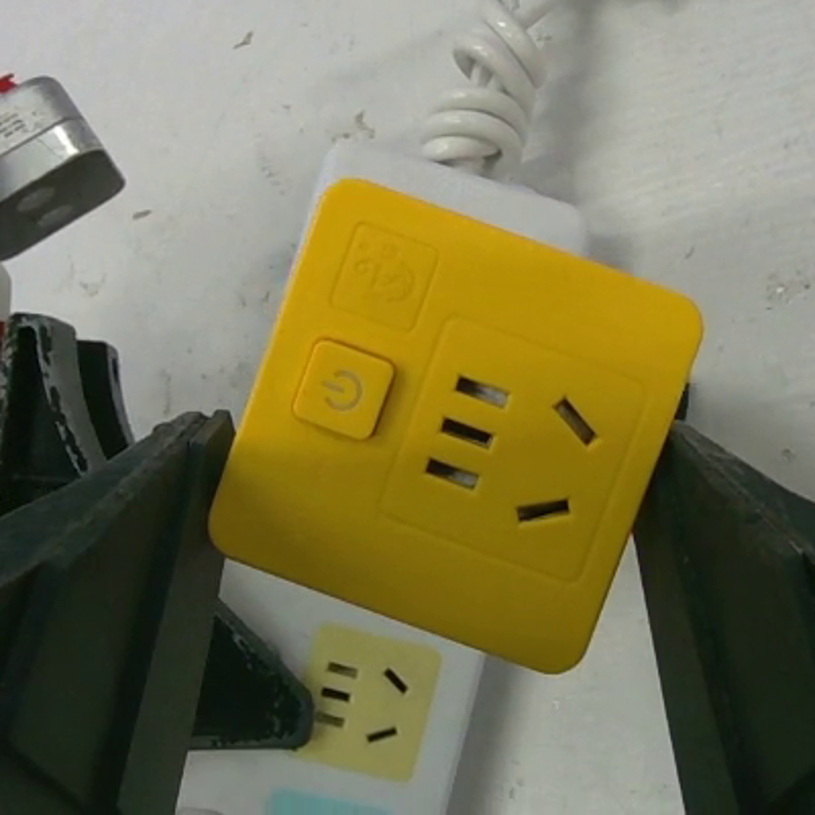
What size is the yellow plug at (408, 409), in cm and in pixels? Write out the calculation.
Physical size ≈ 5.6 cm
Endpoints: (264, 357), (642, 494)
Size in the image = √((642 − 264)² + (494 − 357)²) = 402 px
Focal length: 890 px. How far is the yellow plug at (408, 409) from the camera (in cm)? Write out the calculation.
Distance = focal length × physical size / size in the image = 890 × 5.6 / 402 = 12.4 cm
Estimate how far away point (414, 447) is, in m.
0.124
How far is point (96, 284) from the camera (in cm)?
41.1
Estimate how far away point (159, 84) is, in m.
0.431
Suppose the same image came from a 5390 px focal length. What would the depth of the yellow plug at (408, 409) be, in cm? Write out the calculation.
Distance = focal length × physical size / size in the image = 5390 × 5.6 / 402 = 75.1 cm
